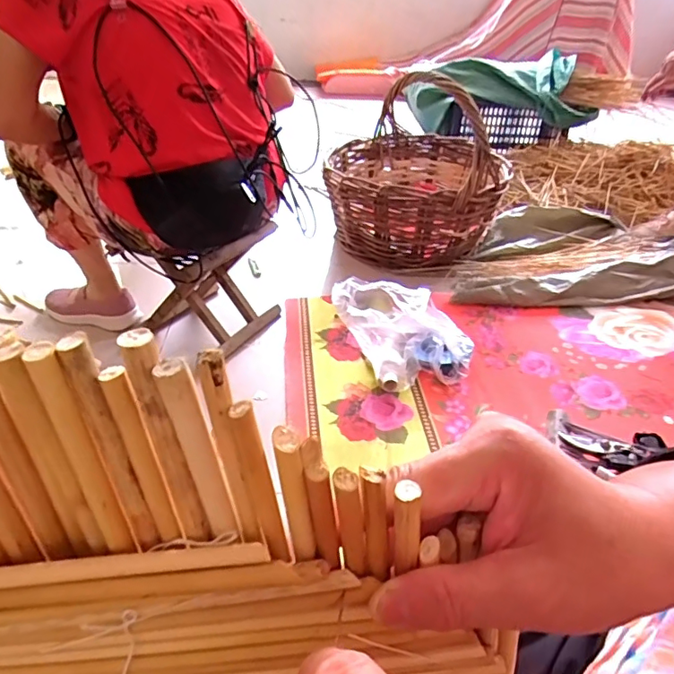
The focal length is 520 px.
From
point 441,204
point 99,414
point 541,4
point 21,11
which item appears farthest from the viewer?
point 541,4

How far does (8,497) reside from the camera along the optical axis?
0.17 meters

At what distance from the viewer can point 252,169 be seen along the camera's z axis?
967 mm

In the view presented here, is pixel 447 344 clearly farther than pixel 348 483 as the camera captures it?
Yes

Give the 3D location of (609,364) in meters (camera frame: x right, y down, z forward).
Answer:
(0.618, 0.062, 1.188)

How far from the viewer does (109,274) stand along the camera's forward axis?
119.6 centimetres

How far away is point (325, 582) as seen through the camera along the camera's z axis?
0.19 metres

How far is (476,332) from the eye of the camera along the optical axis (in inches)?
49.49

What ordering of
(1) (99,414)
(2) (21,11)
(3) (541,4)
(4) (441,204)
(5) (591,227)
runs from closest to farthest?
(1) (99,414) < (2) (21,11) < (4) (441,204) < (5) (591,227) < (3) (541,4)

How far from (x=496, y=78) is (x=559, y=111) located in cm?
24.2

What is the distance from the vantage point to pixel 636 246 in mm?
1555

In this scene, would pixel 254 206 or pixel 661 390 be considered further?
pixel 661 390

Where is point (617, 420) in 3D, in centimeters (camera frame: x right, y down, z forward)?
(56.3, 16.8, 105.4)

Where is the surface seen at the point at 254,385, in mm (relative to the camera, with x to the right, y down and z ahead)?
(-175, 103, 1108)

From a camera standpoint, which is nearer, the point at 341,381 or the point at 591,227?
the point at 341,381

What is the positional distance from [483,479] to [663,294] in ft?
4.79

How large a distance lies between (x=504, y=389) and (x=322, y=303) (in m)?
0.48

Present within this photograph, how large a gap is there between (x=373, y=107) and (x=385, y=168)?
3.232 feet

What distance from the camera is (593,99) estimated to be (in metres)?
1.81

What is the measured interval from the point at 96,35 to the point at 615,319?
1263 millimetres

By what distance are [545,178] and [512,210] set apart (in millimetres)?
213

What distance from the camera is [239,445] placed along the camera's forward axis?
0.16 m

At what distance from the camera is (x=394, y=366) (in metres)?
1.08
